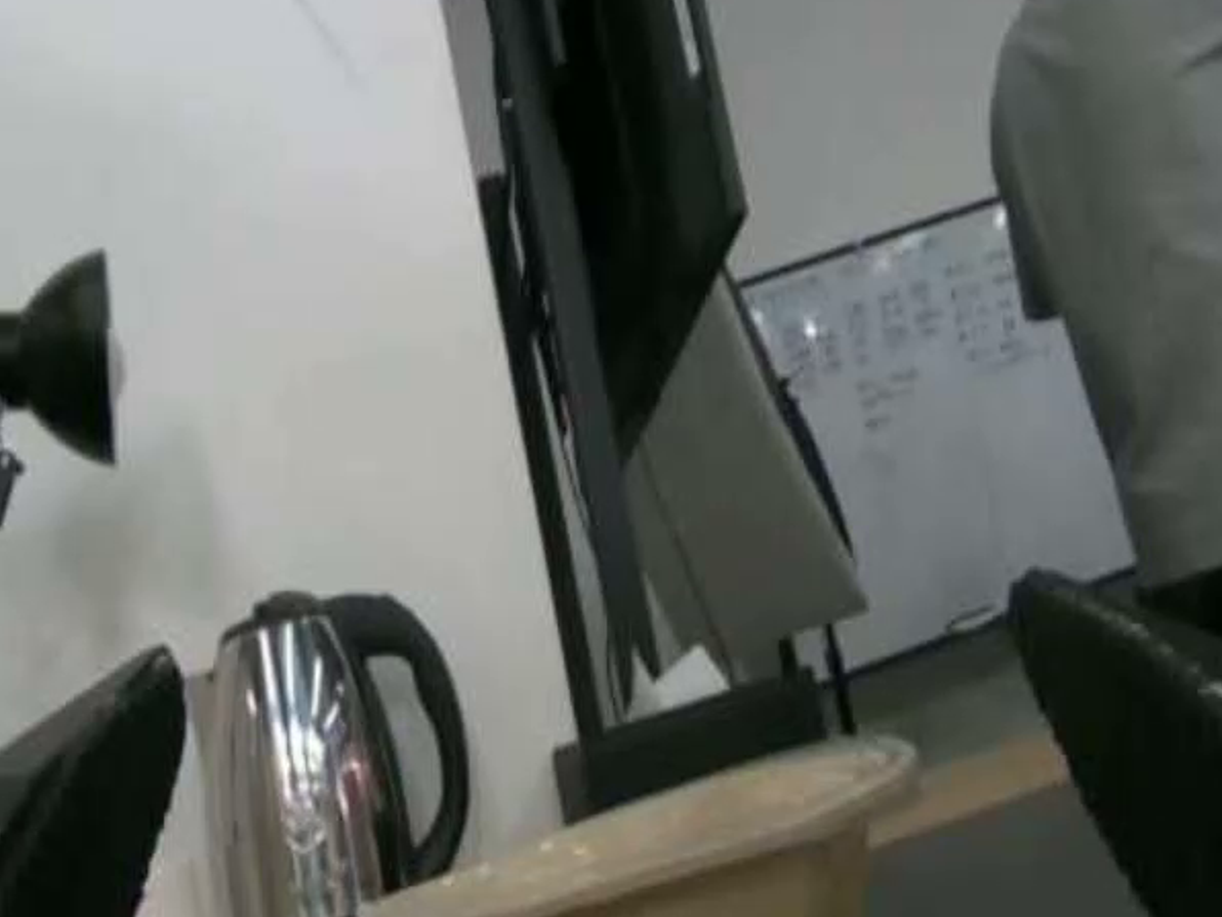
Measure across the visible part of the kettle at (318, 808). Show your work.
True size ≈ 20.0 cm
Endpoints: (207, 814), (467, 801)
Apparent size = √((467 - 207)² + (814 - 801)²) = 260 px
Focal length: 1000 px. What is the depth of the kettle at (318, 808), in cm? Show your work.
Distance = focal length · true size / apparent size = 1000 · 20.0 / 260 = 76.9 cm
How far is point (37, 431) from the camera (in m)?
0.90
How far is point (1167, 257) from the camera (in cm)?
119.4
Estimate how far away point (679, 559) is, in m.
2.11
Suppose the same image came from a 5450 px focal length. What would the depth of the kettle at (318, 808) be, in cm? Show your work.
Distance = focal length · true size / apparent size = 5450 · 20.0 / 260 = 419.2 cm
